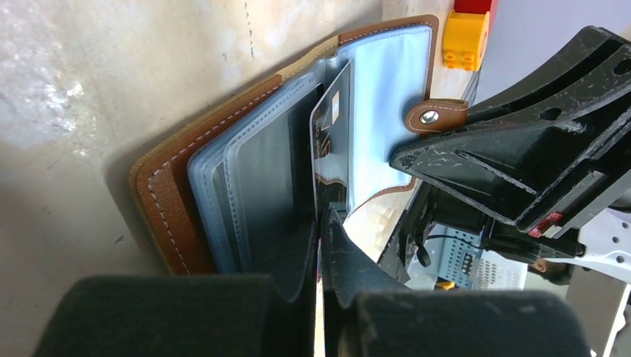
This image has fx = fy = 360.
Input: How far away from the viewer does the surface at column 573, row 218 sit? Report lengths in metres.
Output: 0.187
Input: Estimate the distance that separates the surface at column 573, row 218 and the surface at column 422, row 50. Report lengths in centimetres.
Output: 12.0
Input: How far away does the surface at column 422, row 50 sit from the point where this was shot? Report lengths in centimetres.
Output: 17.1
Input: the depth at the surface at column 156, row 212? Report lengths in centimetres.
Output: 8.2
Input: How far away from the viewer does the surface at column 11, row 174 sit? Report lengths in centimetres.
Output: 6.1
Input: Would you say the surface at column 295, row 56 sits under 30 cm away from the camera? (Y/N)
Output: Y
